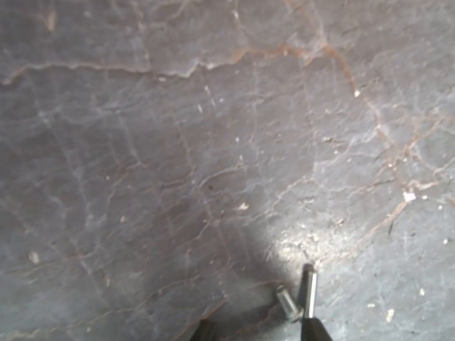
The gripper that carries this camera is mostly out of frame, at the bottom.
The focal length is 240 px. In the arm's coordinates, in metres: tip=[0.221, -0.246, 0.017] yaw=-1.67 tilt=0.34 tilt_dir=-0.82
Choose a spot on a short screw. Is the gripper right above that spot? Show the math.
Short screw: at (286, 303)
Spot straight below the gripper: (252, 324)
Gap right in the image ≈ 0.014 m
Gap up in the image ≈ 0.007 m
Image right, in the arm's axes = (cos(yaw), sin(yaw)) = (cos(-1.67), sin(-1.67)) = (-0.099, -0.995)
Image up, in the arm's axes = (-sin(yaw), cos(yaw)) = (0.995, -0.099)
Move = gap right × image right + gap up × image up = 0.014 × (-0.099, -0.995) + 0.007 × (0.995, -0.099) = (0.006, -0.015) m
Target = tip + move = (0.221, -0.246) + (0.006, -0.015) = (0.227, -0.261) m
Length of the move = √(0.006² + (-0.015)²) = 0.016 m
Lined up (within 0.02 m)? 0.016 < 0.02, so yes
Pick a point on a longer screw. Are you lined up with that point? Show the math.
Longer screw: at (309, 293)
Spot straight below the gripper: (252, 324)
Gap right in the image ≈ 0.025 m
Gap up in the image ≈ 0.011 m
Image right, in the arm's axes = (cos(yaw), sin(yaw)) = (cos(-1.67), sin(-1.67)) = (-0.099, -0.995)
Image up, in the arm's axes = (-sin(yaw), cos(yaw)) = (0.995, -0.099)
Move = gap right × image right + gap up × image up = 0.025 × (-0.099, -0.995) + 0.011 × (0.995, -0.099) = (0.008, -0.026) m
Target = tip + move = (0.221, -0.246) + (0.008, -0.026) = (0.229, -0.272) m
Length of the move = √(0.008² + (-0.026)²) = 0.027 m
Lined up (within 0.02 m)? 0.027 ≥ 0.02, so no
